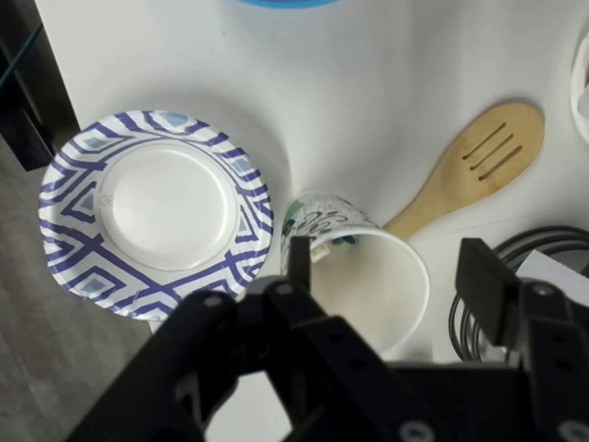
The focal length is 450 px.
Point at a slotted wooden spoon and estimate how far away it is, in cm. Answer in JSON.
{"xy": [456, 175], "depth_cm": 36.5}
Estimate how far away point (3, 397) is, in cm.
145.9
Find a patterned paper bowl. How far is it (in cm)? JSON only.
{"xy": [168, 205], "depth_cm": 33.0}
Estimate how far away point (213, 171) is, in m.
0.33
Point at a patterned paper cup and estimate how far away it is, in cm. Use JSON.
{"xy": [364, 282], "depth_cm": 33.4}
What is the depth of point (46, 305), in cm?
134.8
